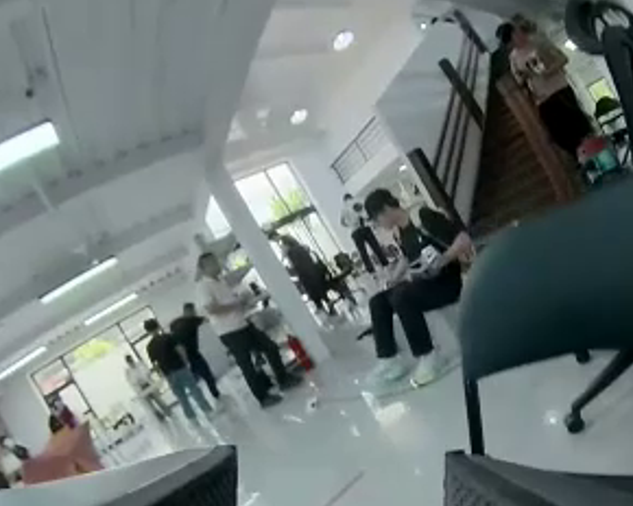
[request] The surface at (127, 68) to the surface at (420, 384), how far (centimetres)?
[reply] Roughly 303.8 cm in a straight line.
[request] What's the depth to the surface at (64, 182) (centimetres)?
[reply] The depth is 279.3 cm.
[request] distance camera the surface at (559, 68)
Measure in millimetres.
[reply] Its depth is about 2616 mm.
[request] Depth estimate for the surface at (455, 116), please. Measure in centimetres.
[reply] I'd estimate 427.0 cm.
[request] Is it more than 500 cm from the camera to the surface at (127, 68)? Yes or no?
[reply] No
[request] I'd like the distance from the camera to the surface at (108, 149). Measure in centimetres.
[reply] 288.6 cm or so.
